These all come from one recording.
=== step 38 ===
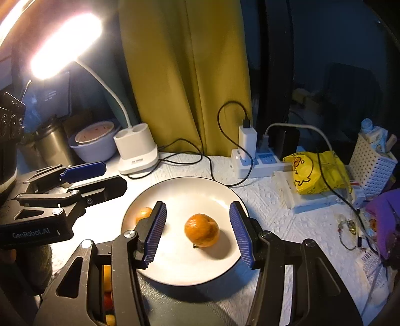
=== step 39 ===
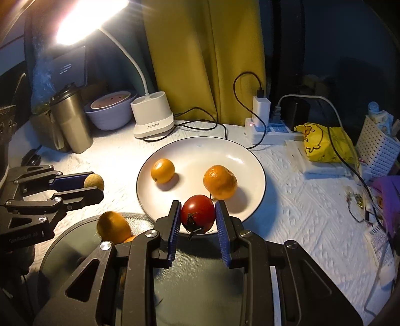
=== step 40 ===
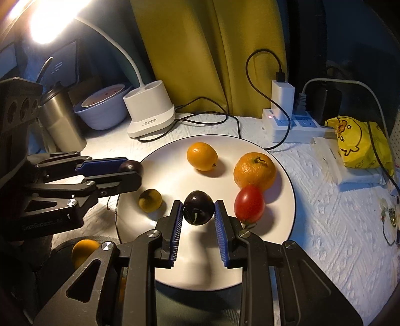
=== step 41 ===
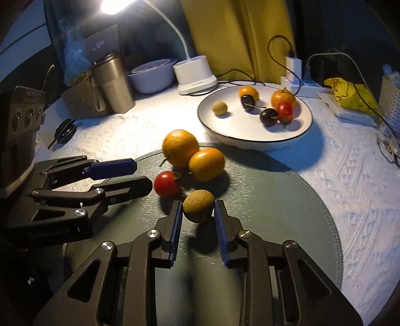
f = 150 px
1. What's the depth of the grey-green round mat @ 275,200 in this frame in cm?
about 13.3 cm
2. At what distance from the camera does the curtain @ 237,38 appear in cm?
about 26.5 cm
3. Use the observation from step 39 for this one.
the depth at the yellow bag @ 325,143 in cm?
about 18.9 cm
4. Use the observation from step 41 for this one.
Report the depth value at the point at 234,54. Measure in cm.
about 31.3 cm
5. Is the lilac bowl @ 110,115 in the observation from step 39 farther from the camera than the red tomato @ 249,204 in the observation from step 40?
yes
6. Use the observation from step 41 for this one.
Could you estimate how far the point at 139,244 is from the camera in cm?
about 6.7 cm
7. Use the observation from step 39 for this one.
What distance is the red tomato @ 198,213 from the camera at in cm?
about 11.1 cm
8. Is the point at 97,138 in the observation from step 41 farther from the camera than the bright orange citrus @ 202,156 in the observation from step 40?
yes
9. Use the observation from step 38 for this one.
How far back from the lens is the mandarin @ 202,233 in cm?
about 16.2 cm
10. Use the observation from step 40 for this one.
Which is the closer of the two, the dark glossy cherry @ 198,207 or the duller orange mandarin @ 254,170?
the dark glossy cherry
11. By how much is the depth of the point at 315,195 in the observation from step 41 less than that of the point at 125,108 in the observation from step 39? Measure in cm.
21.5 cm
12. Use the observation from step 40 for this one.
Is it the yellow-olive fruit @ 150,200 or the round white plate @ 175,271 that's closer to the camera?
the round white plate
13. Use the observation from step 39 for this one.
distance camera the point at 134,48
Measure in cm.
about 25.8 cm
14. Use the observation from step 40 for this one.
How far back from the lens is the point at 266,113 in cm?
about 23.6 cm
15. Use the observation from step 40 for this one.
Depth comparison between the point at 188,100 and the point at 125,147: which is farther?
the point at 188,100
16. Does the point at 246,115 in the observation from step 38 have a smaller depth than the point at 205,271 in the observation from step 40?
no
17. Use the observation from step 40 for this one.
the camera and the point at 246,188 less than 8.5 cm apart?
no
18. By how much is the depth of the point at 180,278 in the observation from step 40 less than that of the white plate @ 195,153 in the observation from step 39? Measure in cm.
17.3 cm
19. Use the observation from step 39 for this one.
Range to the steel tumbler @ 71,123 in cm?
about 25.4 cm
